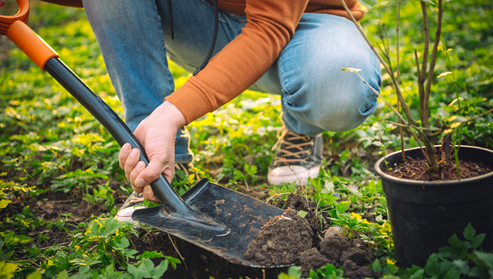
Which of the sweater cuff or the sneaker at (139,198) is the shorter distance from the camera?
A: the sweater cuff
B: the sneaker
A
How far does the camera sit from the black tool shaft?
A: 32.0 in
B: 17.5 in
A
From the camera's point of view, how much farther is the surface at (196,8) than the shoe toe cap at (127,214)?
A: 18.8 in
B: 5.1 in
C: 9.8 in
B
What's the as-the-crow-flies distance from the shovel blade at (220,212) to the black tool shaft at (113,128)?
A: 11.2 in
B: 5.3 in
A
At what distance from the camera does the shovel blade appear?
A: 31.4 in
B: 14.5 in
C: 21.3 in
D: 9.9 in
A
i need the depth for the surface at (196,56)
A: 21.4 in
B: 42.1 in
B
